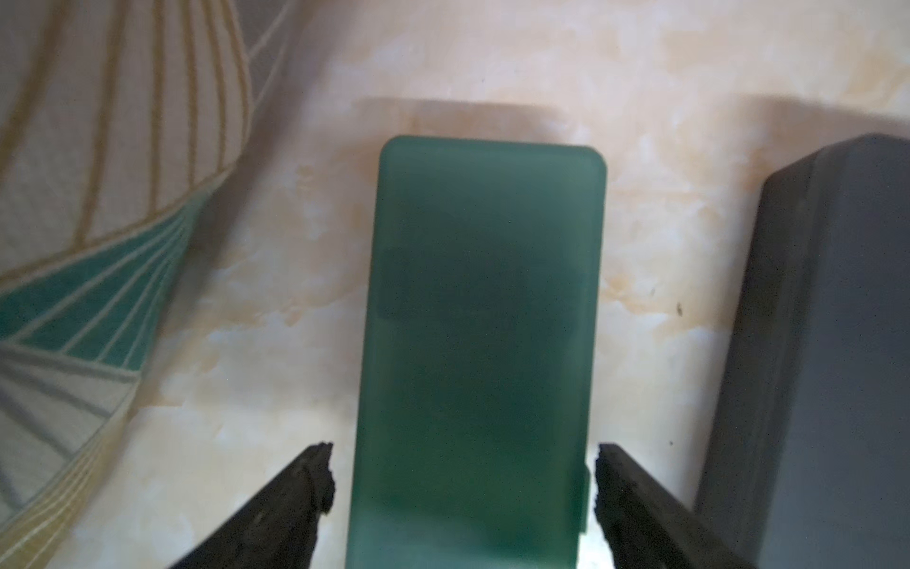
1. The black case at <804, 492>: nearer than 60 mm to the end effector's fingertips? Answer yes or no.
no
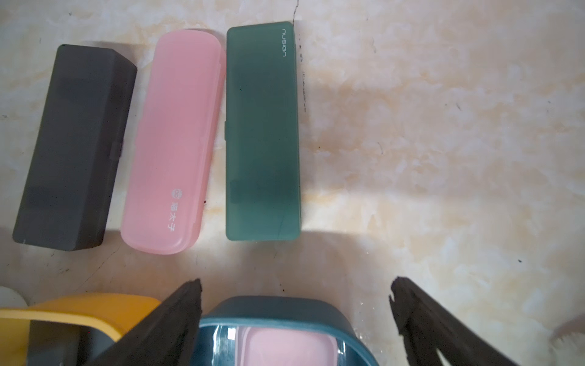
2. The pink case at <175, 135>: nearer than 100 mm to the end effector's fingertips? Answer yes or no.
no
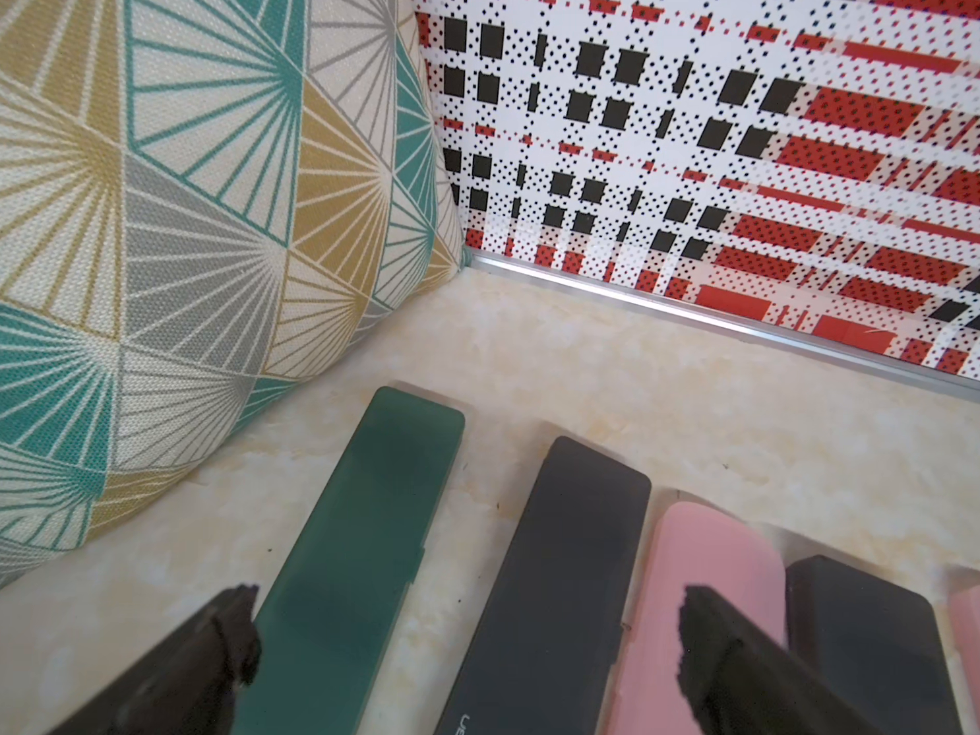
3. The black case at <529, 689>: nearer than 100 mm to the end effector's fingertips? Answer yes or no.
no
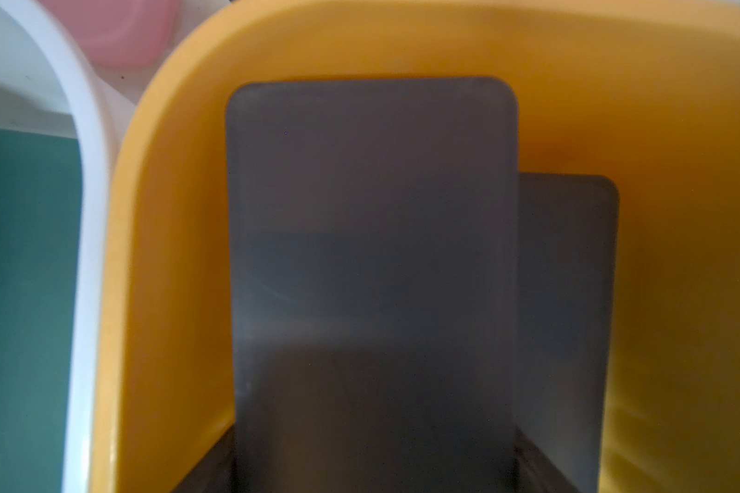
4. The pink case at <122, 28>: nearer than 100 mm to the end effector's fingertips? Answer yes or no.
no
